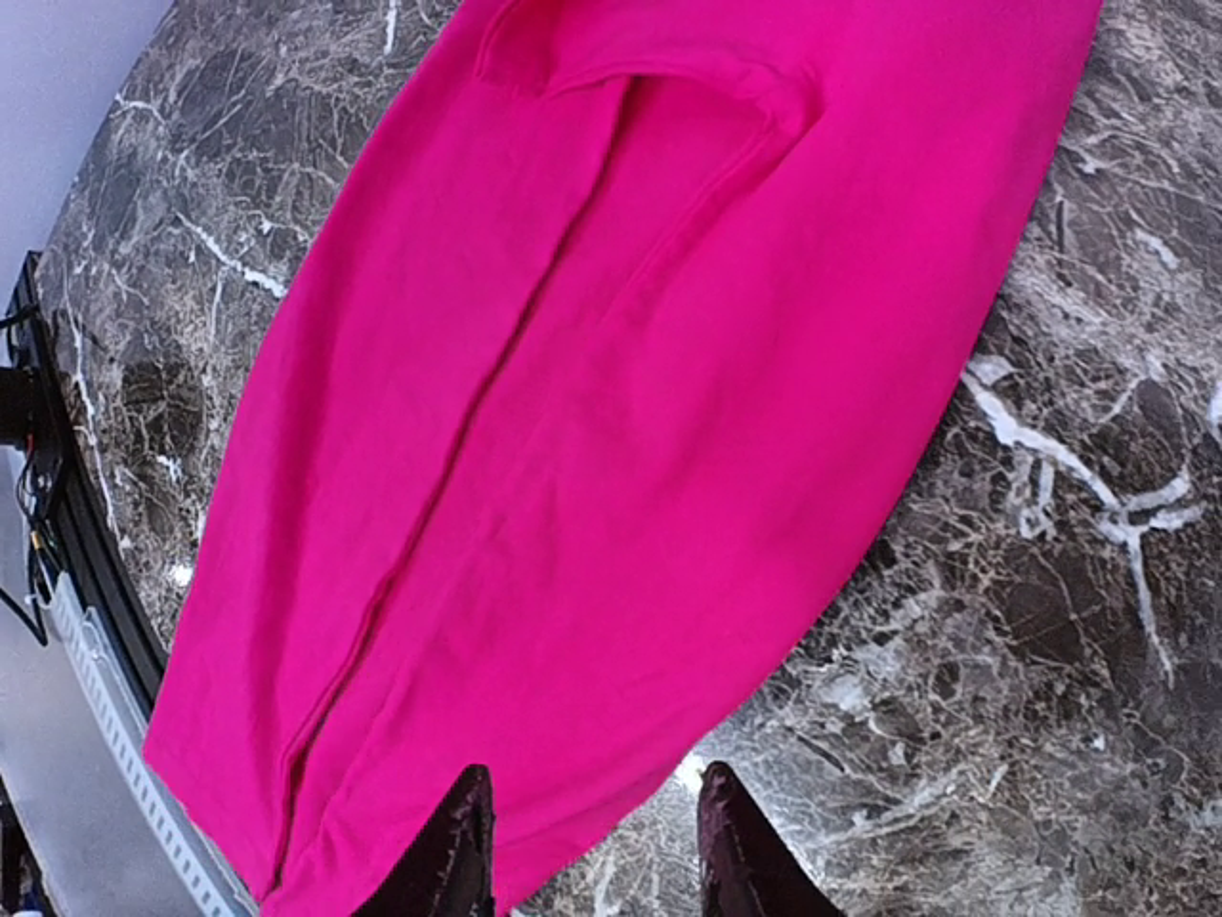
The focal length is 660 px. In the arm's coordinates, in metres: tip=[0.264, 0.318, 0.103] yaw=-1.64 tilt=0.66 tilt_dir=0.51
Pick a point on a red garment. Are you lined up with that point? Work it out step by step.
Red garment: at (617, 348)
Spot straight below the gripper: (718, 674)
Error right in the picture ≈ -0.027 m
Error up in the picture ≈ 0.092 m
Picture right, in the arm's axes = (cos(yaw), sin(yaw)) = (cos(-1.64), sin(-1.64)) = (-0.069, -0.998)
Picture up, in the arm's axes = (-sin(yaw), cos(yaw)) = (0.998, -0.069)
Move = error right × picture right + error up × picture up = -0.027 × (-0.069, -0.998) + 0.092 × (0.998, -0.069) = (0.094, 0.021) m
Goal = tip + move = (0.264, 0.318) + (0.094, 0.021) = (0.358, 0.339) m
Length of the move = √(0.094² + 0.021²) = 0.096 m
Lined up (within 0.02 m)? 0.096 ≥ 0.02, so no
